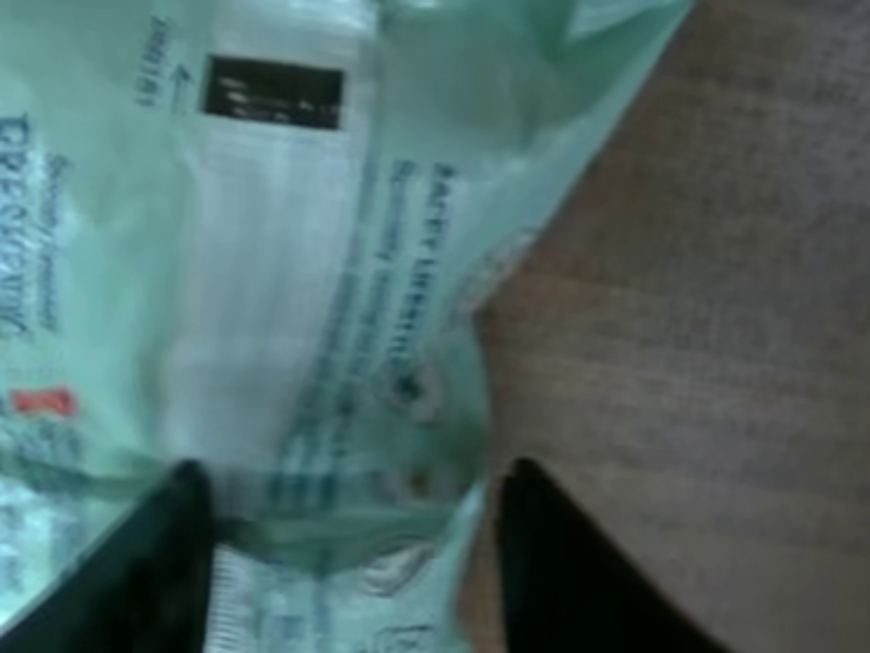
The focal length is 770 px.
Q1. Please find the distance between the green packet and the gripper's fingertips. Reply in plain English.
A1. My estimate: 53 mm.

